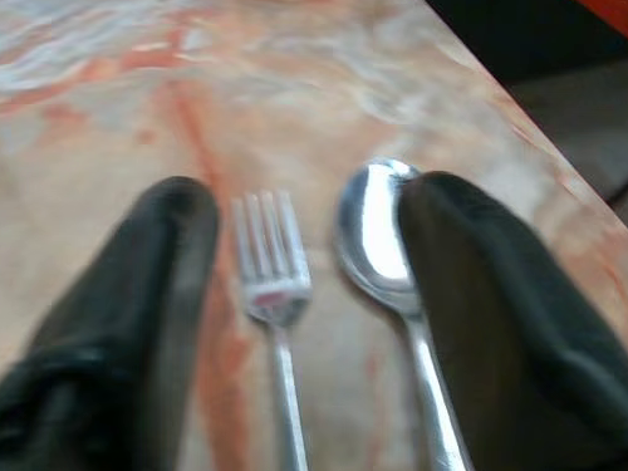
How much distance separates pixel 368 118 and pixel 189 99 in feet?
0.363

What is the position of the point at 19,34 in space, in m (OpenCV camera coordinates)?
(-0.254, -0.173, 0.428)

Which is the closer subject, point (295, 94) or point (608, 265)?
point (608, 265)

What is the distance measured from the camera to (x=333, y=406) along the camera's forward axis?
5.93 inches

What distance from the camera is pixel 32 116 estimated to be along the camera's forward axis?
315mm

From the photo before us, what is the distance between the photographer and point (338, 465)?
0.456ft

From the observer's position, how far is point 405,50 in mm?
304

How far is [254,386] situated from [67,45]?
35.1 centimetres

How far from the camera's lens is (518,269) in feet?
0.218

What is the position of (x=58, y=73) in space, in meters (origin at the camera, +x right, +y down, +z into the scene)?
(-0.183, -0.116, 0.356)

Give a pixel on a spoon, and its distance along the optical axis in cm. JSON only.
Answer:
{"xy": [376, 240], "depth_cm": 17.7}

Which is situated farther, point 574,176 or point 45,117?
point 45,117

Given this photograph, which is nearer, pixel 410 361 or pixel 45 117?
pixel 410 361

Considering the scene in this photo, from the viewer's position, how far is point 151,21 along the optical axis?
39.8 centimetres

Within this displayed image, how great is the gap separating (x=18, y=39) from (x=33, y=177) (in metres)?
0.227

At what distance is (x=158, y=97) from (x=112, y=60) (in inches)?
3.14

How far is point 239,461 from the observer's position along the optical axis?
14.2 centimetres

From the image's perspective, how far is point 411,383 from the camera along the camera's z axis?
153 millimetres
